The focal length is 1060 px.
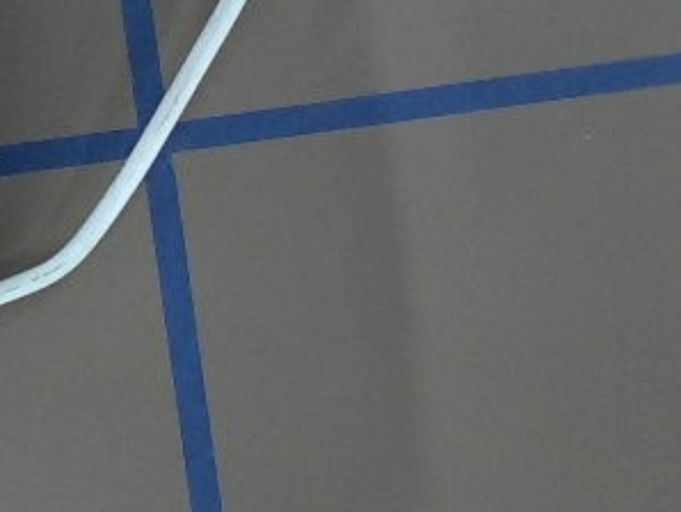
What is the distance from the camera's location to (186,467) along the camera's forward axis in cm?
33.9

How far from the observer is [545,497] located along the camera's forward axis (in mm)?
356

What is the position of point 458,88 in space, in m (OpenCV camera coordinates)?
(0.038, -0.055, 0.356)

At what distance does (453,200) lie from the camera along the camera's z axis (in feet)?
1.164

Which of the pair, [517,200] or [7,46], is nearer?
[7,46]

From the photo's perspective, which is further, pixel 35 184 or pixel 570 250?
pixel 570 250

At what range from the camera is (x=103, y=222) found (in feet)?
1.096

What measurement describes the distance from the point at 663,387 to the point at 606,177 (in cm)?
7.1

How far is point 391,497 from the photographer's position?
1.144 ft

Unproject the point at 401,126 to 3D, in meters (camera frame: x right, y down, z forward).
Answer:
(0.019, -0.042, 0.353)

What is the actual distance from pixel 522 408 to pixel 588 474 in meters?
0.031

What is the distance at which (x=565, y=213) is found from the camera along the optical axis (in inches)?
14.17

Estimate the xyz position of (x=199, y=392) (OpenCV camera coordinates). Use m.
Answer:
(-0.045, 0.044, 0.340)

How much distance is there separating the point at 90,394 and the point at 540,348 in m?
0.148

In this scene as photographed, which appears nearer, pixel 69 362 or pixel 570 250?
pixel 69 362

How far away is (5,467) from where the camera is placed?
0.331 m

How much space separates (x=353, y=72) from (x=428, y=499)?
142mm

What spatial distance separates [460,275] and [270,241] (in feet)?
0.207

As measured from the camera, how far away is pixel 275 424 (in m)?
0.344

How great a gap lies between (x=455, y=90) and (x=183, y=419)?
140 mm

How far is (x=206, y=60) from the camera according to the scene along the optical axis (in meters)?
0.335
